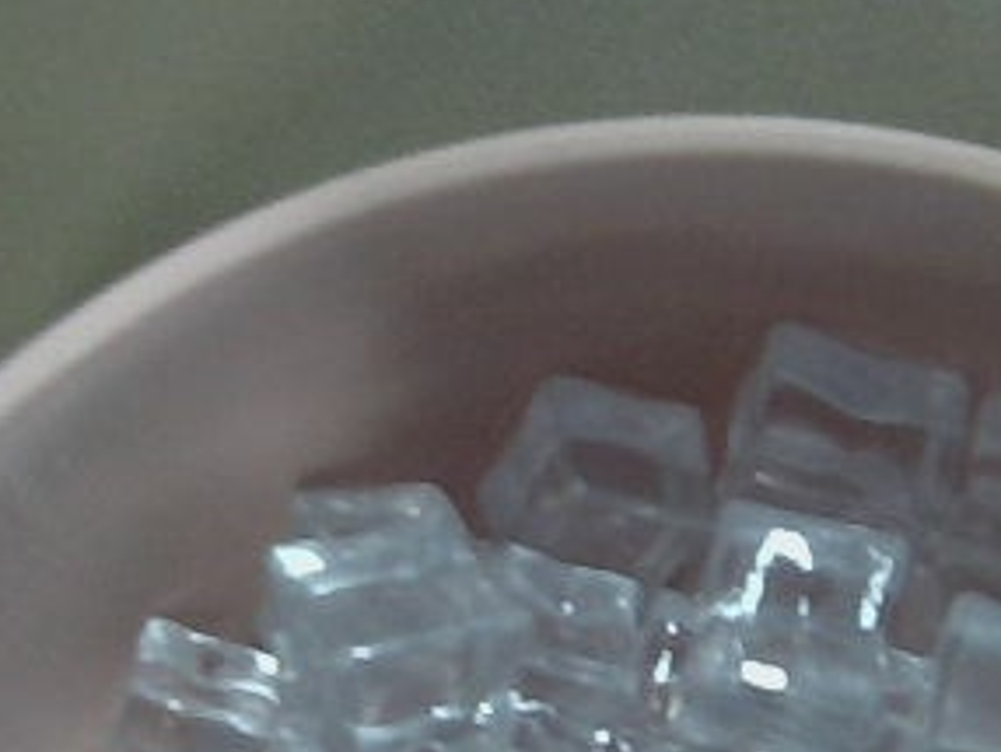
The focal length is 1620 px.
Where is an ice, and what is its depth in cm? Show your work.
Position in the image: (596, 484)
Edges: (505, 450), (707, 505)
Size in the image = √((707 - 505)² + (505 - 450)²) = 209 px
Real size ≈ 2.7 cm
Distance = focal length × real size / size in the image = 1620 × 2.7 / 209 = 20.9 cm
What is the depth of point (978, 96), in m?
0.244
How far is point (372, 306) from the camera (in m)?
0.164
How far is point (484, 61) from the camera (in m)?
0.242
